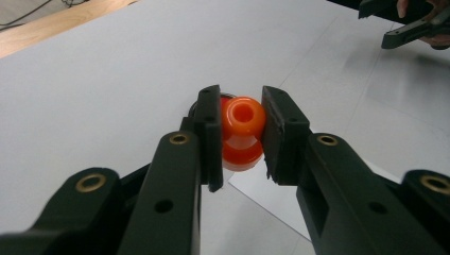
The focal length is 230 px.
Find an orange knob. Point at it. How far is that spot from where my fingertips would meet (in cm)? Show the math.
Where the fingertips would meet: at (235, 117), depth ≈ 10.8 cm
Orange knob: at (242, 111), depth ≈ 10.5 cm
Ahead = object depth − fingertip depth = 10.5 − 10.8 = -0.3 cm
Right of the fingertips ≈ 0.3 cm
Down from the fingertips ≈ -0.3 cm
Total distance = √(ahead² + right² + down²) = √((-0.3)² + 0.3² + (-0.3)²) = 0.5 cm
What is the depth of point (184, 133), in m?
0.08
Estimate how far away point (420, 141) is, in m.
0.26
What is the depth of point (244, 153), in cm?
10.8
